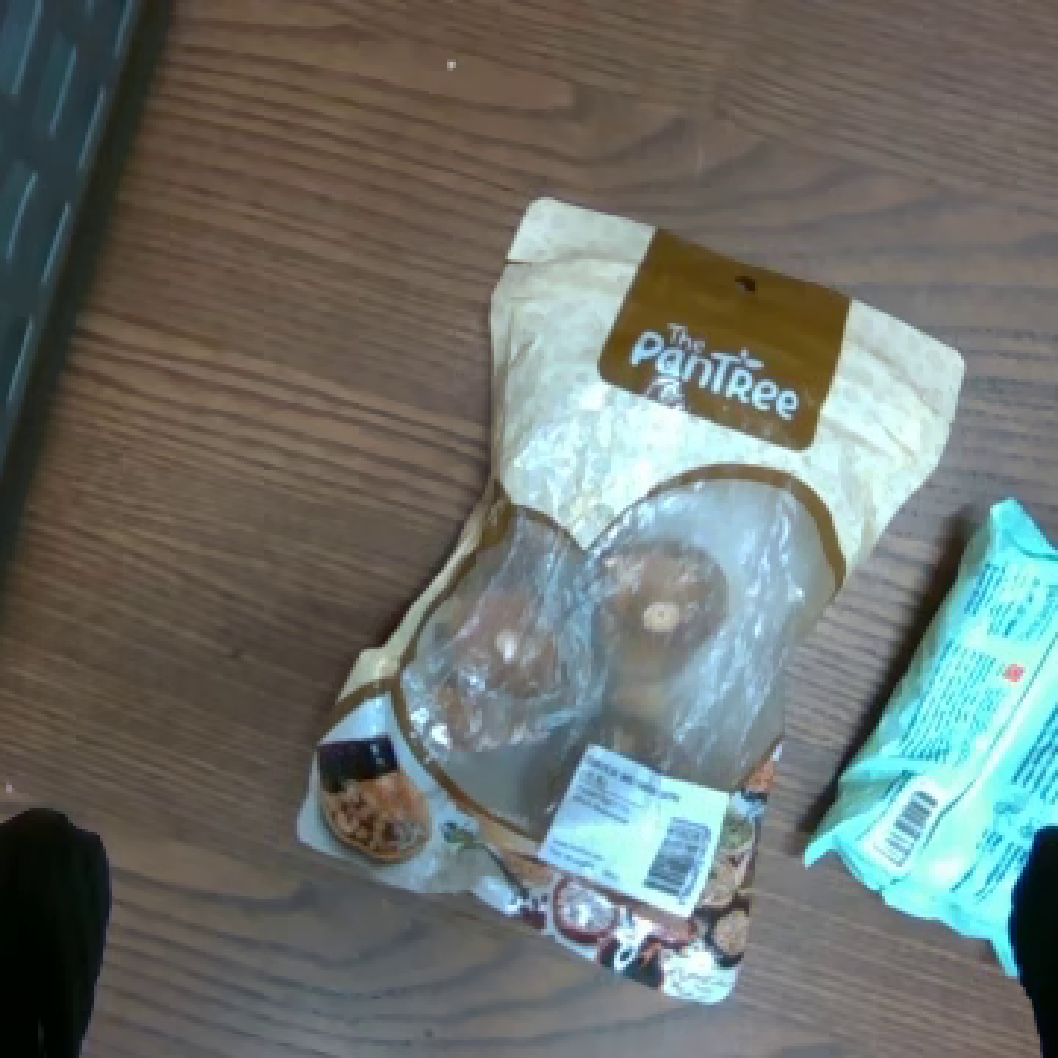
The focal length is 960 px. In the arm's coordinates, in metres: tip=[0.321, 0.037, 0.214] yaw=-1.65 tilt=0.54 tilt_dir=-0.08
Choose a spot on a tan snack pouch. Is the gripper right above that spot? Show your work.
Tan snack pouch: pixel (542, 768)
Spot straight below the gripper: (547, 697)
Gap right in the picture ≈ -0.001 m
Gap up in the picture ≈ -0.020 m
Picture right, in the arm's axes = (cos(yaw), sin(yaw)) = (cos(-1.65), sin(-1.65)) = (-0.079, -0.997)
Picture up, in the arm's axes = (-sin(yaw), cos(yaw)) = (0.997, -0.079)
Move = gap right × picture right + gap up × picture up = -0.001 × (-0.079, -0.997) + (-0.020) × (0.997, -0.079) = (-0.020, 0.003) m
Target = tip + move = (0.321, 0.037) + (-0.020, 0.003) = (0.301, 0.040) m
Length of the move = √((-0.020)² + 0.003²) = 0.02022 m
Lined up (within 0.02 m)? 0.02022 ≥ 0.02, so no
